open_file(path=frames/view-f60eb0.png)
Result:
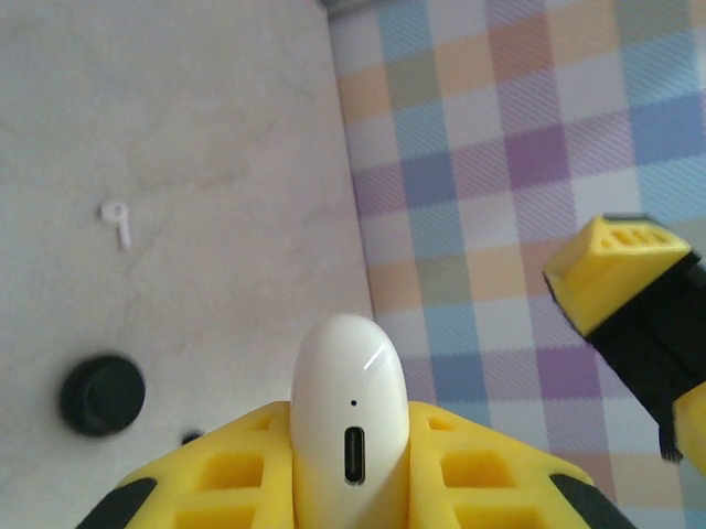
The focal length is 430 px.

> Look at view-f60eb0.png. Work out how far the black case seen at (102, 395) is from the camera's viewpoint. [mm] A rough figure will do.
Estimated at 246 millimeters.
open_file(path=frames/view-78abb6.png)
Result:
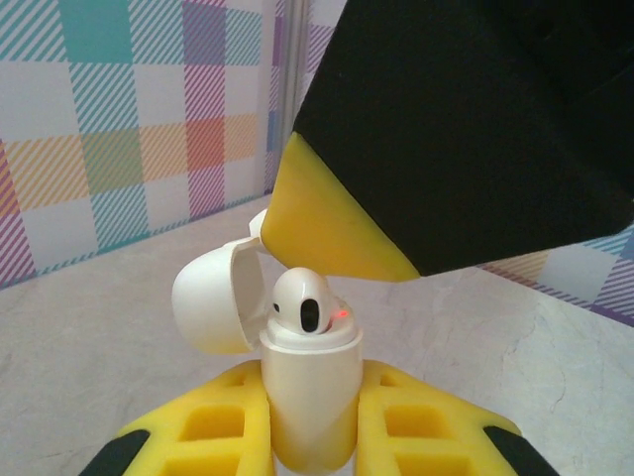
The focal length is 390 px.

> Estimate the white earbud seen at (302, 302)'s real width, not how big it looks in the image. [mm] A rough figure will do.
Maybe 12 millimeters.
